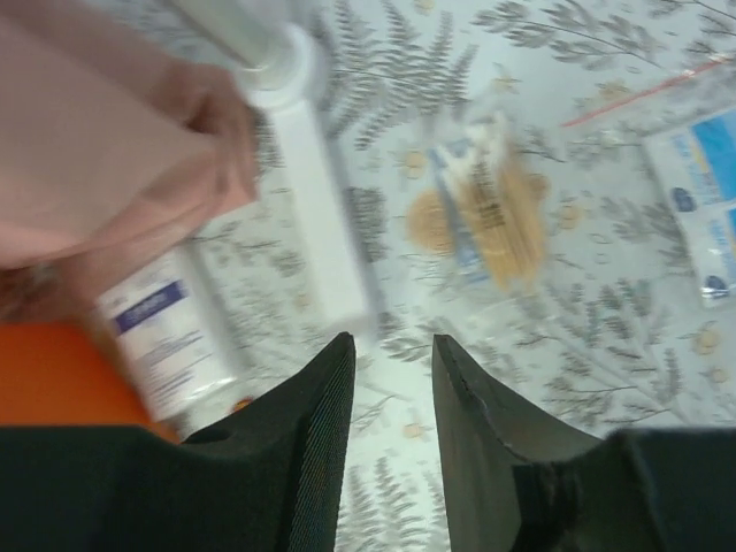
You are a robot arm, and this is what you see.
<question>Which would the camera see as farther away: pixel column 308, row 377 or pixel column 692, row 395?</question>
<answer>Pixel column 692, row 395 is further away.</answer>
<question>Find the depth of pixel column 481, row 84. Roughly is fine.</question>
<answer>Somewhere near 12 in.</answer>
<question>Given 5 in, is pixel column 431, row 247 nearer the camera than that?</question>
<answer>no</answer>
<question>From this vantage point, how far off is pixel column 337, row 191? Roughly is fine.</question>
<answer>About 12 in.</answer>
